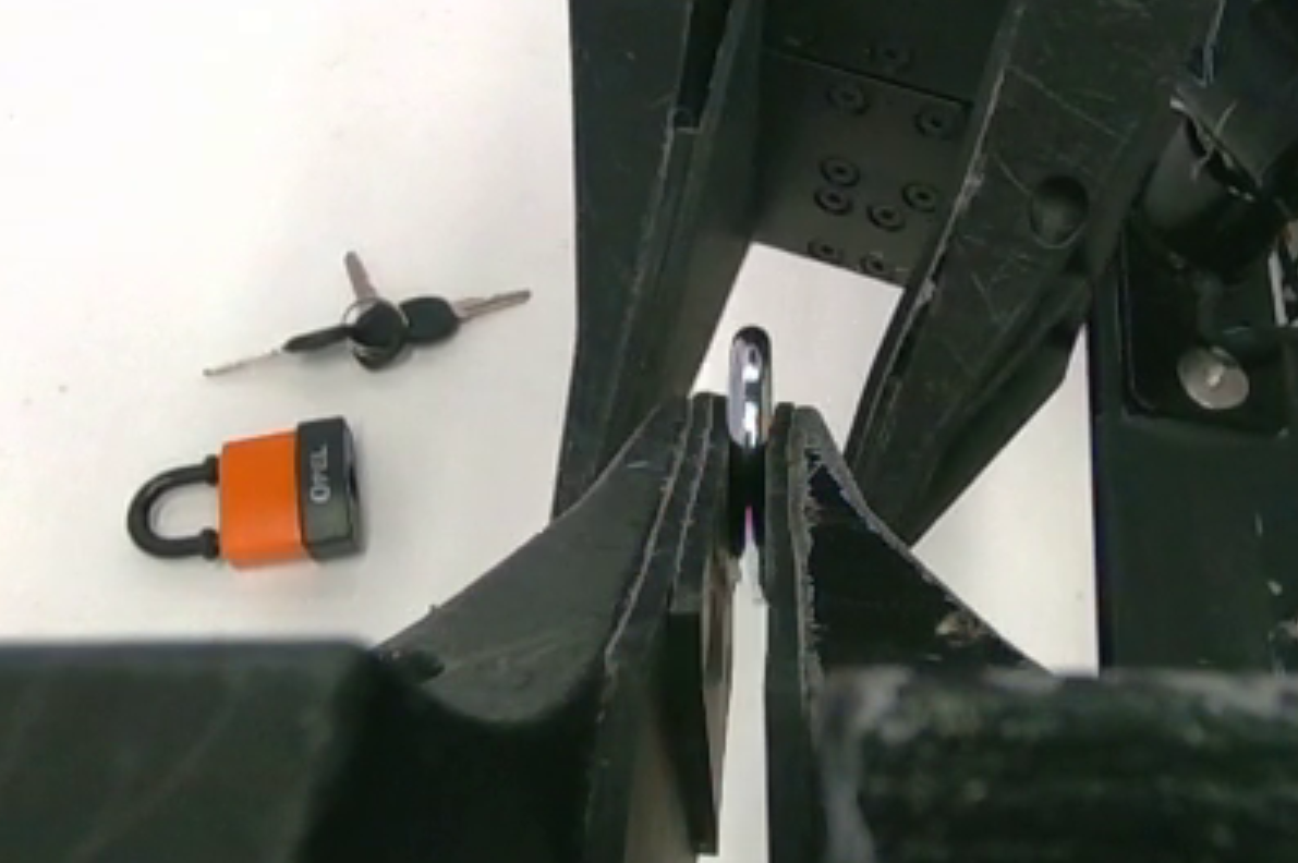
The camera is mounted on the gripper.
How broad is the padlock? No need to be exact.
Answer: Approximately 4 centimeters
What's the physical length of the padlock? No need to be exact.
Answer: Approximately 8 centimeters
